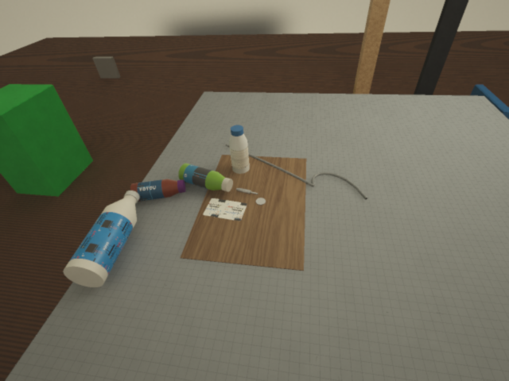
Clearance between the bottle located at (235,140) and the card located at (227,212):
100 mm
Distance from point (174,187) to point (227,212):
138 mm
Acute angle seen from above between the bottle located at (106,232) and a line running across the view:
85°
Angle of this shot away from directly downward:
48°
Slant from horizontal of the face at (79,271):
89°
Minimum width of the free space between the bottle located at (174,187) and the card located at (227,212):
64 mm
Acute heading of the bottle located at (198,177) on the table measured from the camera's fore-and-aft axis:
61°
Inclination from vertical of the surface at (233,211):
90°
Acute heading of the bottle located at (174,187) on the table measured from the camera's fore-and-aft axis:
84°
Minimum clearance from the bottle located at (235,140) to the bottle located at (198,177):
50 mm
